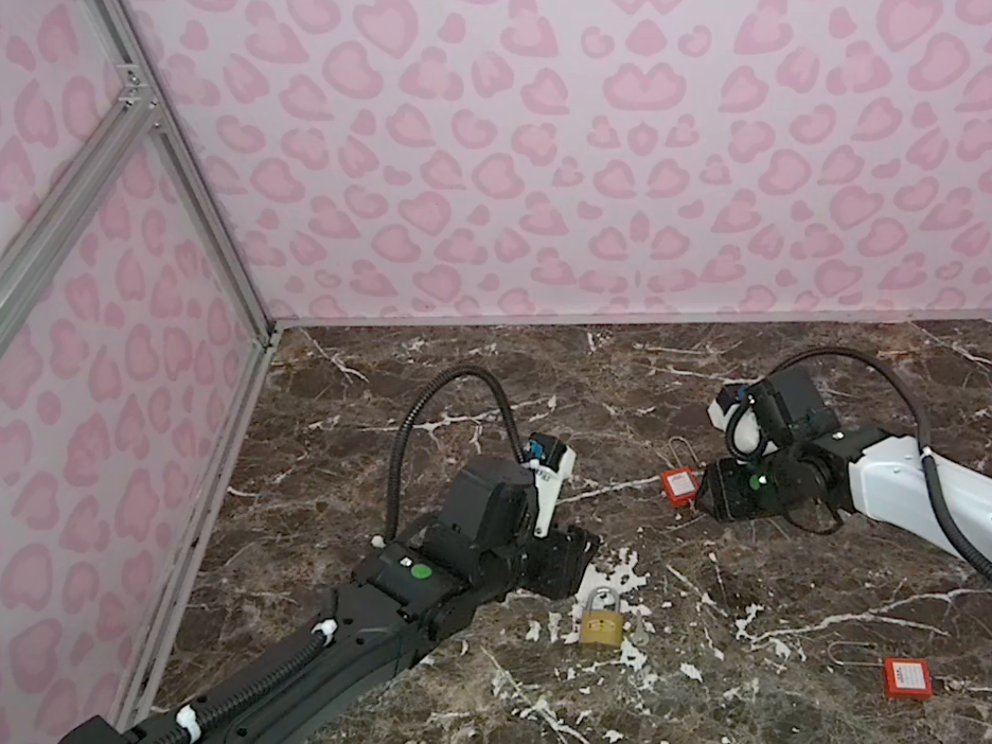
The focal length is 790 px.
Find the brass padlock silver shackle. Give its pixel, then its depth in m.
(602, 614), 0.933 m
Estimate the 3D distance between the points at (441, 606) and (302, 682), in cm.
11.7
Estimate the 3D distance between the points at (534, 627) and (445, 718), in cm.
13.6
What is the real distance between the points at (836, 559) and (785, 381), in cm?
33.1
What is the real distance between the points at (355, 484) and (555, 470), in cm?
41.1
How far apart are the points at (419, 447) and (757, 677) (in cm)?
52.5
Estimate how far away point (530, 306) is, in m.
1.26
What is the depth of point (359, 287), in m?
1.22
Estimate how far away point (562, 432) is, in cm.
109.7
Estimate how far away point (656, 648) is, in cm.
90.2
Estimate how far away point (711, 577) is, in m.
0.96
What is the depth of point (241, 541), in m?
1.00
